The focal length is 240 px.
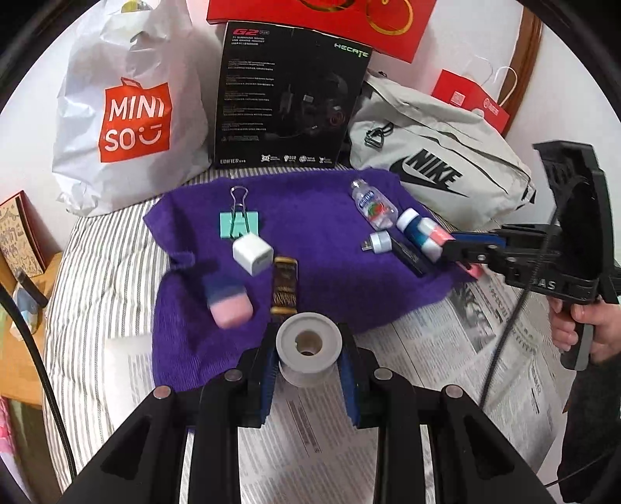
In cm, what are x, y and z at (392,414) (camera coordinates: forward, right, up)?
(5.8, 2.5, -4.3)

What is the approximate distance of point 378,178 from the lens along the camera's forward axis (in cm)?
34.8

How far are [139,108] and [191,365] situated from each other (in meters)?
0.24

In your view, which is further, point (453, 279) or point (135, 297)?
point (453, 279)

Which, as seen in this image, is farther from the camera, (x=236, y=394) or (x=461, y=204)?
(x=461, y=204)

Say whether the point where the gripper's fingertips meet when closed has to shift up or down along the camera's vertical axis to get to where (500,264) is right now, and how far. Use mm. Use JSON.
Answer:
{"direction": "up", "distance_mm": 38}

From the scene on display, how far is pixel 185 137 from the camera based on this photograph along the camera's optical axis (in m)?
0.23

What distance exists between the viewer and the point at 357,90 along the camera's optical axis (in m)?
0.28

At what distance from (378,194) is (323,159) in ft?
0.46

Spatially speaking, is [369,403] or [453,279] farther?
[453,279]

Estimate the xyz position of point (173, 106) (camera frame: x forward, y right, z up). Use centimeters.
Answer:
(16.8, -13.3, 16.2)

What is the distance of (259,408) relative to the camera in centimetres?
6.7

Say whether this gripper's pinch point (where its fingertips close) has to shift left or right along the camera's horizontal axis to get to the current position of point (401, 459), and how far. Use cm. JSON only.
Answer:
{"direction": "right", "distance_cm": 2.3}

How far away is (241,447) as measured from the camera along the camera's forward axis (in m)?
0.13

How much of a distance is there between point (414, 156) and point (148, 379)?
1.481ft

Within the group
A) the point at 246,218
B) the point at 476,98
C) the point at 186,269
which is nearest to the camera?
the point at 186,269

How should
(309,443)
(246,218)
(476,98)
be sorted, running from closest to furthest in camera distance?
1. (309,443)
2. (246,218)
3. (476,98)

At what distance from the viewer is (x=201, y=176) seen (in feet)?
1.03

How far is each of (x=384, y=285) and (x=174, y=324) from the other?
206 mm

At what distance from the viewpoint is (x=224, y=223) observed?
0.24 meters

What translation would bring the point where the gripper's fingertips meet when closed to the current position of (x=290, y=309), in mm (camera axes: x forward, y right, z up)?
(67, -14, 1)

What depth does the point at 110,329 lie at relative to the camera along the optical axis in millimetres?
158

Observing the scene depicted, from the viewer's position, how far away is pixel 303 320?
102mm

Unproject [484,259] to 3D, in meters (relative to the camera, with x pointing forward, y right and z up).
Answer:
(0.154, 0.144, 0.008)

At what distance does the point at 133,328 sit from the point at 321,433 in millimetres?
181

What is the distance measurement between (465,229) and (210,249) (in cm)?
42.6

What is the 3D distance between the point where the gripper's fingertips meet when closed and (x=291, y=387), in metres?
0.07
